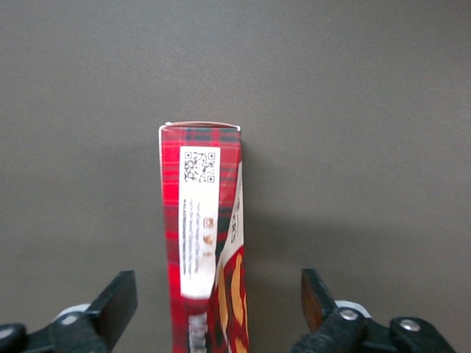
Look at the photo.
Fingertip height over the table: 8 centimetres
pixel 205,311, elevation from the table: 10 centimetres
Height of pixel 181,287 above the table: 10 centimetres
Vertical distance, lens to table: 24 centimetres
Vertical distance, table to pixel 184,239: 10 centimetres
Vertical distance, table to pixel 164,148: 10 centimetres
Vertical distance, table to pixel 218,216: 10 centimetres
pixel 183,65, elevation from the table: 0 centimetres
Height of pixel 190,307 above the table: 10 centimetres
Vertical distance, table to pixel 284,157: 0 centimetres
